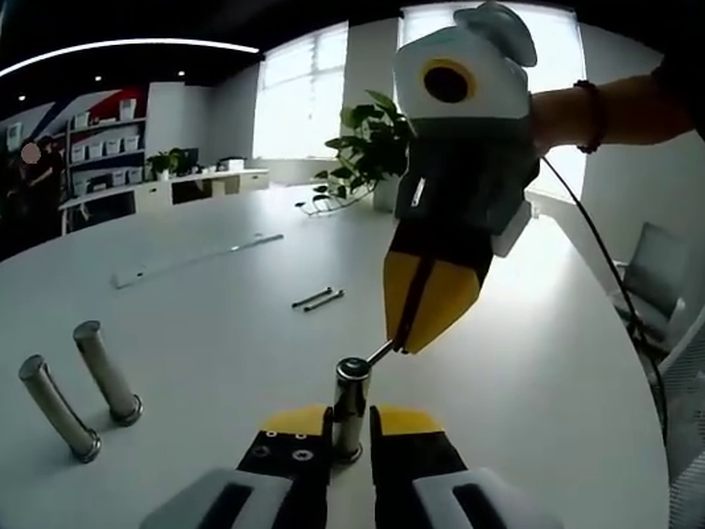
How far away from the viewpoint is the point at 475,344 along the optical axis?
0.734ft

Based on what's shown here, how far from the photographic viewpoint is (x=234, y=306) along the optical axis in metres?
0.254

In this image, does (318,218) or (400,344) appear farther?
(318,218)

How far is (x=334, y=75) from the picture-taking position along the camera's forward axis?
2.926m

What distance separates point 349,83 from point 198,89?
3768 mm

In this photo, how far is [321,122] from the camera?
3.244 meters

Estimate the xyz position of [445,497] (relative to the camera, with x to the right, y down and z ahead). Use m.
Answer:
(0.022, 0.053, 0.045)

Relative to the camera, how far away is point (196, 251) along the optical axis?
39.3cm

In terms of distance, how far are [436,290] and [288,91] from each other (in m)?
4.337

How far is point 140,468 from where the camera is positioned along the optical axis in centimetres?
8.4

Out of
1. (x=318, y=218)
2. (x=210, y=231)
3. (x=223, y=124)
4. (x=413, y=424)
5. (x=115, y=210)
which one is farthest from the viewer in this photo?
(x=223, y=124)

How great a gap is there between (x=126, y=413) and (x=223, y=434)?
0.218ft

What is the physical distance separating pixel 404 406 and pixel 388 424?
79 millimetres

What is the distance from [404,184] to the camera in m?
0.162

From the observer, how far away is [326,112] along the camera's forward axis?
3.157m

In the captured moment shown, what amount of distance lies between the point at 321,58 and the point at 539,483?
409.8 cm

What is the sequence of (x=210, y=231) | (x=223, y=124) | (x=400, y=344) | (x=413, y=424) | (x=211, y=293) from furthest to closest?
1. (x=223, y=124)
2. (x=210, y=231)
3. (x=211, y=293)
4. (x=400, y=344)
5. (x=413, y=424)

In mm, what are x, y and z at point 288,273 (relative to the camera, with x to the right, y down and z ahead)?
(-79, 11, 338)

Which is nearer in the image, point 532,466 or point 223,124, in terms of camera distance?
point 532,466

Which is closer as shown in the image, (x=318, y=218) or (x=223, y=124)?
(x=318, y=218)

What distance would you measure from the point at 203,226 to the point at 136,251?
0.177m

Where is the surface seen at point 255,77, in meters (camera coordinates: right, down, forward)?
(-1.601, -3.221, 3.761)

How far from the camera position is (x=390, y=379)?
18.2 centimetres
